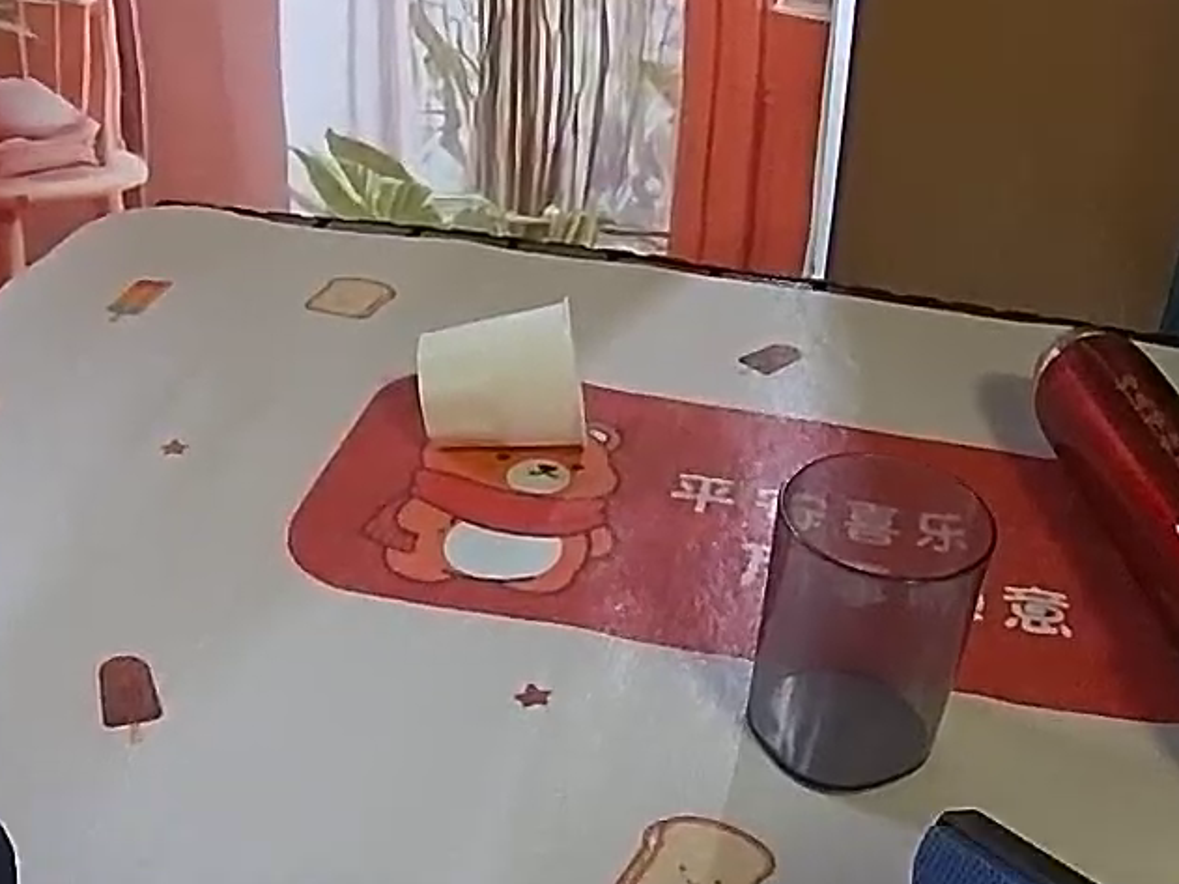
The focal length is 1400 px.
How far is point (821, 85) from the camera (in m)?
0.92
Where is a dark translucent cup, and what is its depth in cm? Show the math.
Position in the image: (879, 546)
Opposite edges: (762, 608), (964, 638)
Size in pixels = sqrt((964 - 762)**2 + (638 - 608)**2) = 204 px
Actual size ~ 6.5 cm
Depth = focal length * actual size / size in pixels = 1400 * 6.5 / 204 = 44.6 cm
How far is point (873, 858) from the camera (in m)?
0.42
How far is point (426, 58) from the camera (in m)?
0.94
